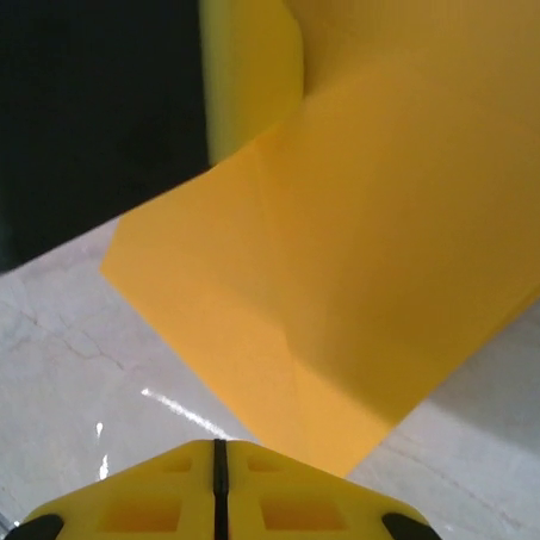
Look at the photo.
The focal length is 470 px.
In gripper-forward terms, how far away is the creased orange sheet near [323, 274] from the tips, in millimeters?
Looking down the gripper's axis, the fingertips are behind the creased orange sheet near [323, 274] by 32 millimetres.
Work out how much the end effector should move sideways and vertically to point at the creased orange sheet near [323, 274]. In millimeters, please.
To point right at the creased orange sheet near [323, 274], I need to shift 24 millimetres right and 27 millimetres up.
